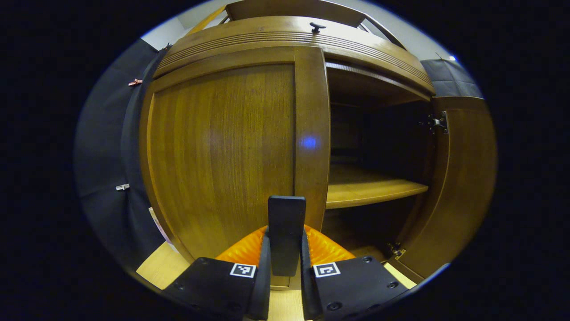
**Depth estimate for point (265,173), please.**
Approximately 14.1 cm.

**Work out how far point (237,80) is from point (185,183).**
Approximately 15.1 cm.

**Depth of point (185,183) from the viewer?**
Approximately 14.5 cm.

